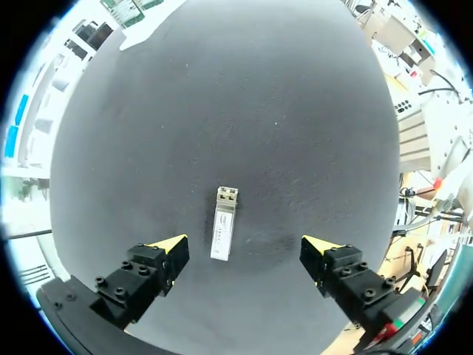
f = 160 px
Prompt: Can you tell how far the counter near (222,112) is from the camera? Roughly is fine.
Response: 122 mm

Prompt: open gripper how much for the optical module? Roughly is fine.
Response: 14 mm

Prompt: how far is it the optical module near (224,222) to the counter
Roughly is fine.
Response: 89 mm

